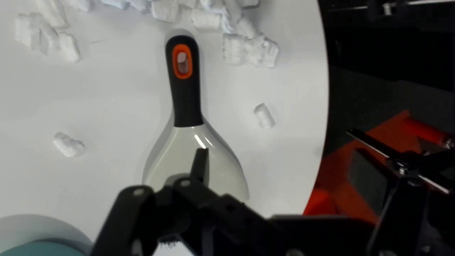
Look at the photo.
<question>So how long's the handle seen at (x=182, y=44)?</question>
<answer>It's about 10.7cm long.</answer>
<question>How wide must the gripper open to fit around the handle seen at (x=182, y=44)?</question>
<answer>Probably around 3.4cm.</answer>
